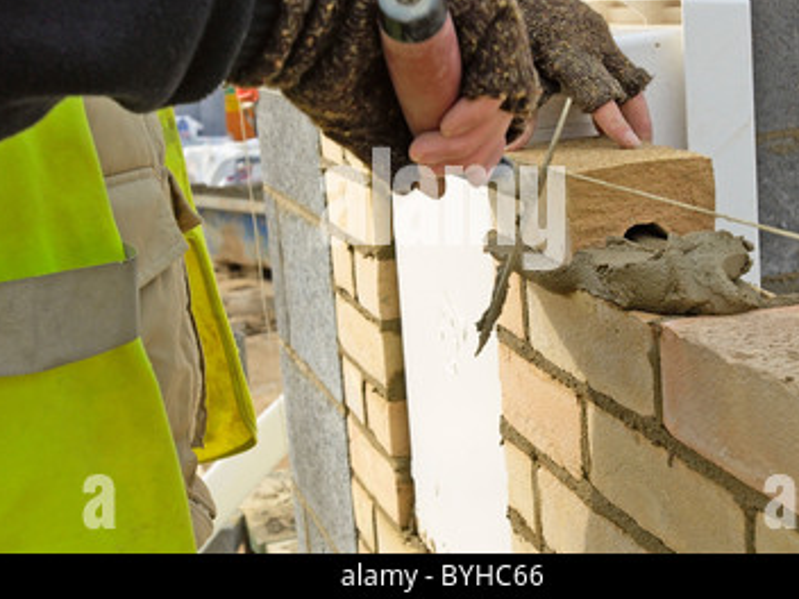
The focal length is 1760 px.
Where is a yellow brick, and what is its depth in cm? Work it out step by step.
Position in the image: (629, 173)
Edges: (511, 159), (713, 196)
Size in pixels = sqrt((713 - 511)^2 + (196 - 159)^2) = 205 px
True size: about 14.6 cm
Depth = focal length * true size / size in pixels = 1760 * 14.6 / 205 = 125.3 cm
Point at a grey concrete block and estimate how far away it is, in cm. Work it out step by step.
Position in the image: (318, 461)
Edges: (291, 359), (339, 550)
Size in pixels = sqrt((339 - 291)^2 + (550 - 359)^2) = 197 px
True size: about 22.5 cm
Depth = focal length * true size / size in pixels = 1760 * 22.5 / 197 = 201.0 cm
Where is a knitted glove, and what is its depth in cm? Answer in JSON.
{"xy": [350, 28], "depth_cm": 105.8}
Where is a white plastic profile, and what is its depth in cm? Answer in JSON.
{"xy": [466, 275], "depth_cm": 144.3}
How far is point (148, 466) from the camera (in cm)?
121.7
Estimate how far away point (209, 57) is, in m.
1.02
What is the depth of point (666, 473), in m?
1.13
